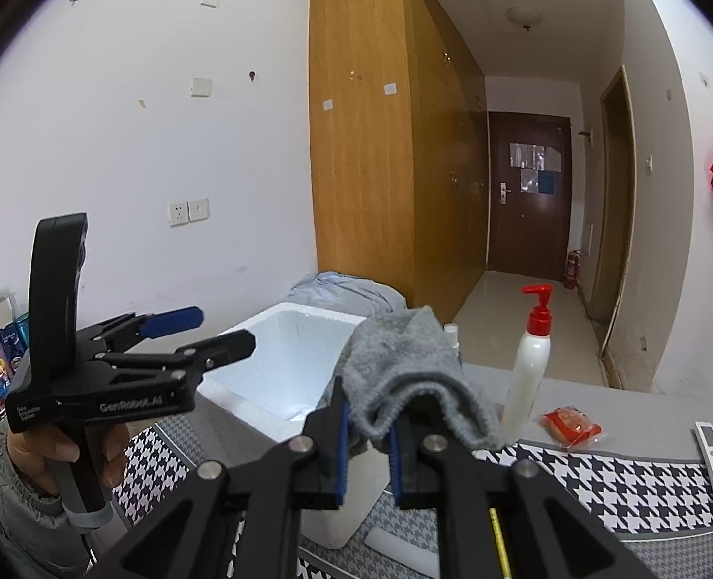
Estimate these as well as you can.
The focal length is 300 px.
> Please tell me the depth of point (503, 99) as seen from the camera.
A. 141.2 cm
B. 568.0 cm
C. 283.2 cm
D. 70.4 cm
C
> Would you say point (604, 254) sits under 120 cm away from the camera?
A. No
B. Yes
A
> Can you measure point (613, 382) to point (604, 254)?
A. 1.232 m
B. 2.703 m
A
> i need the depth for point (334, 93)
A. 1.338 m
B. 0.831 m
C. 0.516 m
A
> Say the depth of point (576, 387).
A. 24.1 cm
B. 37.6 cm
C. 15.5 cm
B
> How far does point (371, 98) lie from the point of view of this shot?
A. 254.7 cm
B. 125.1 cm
B
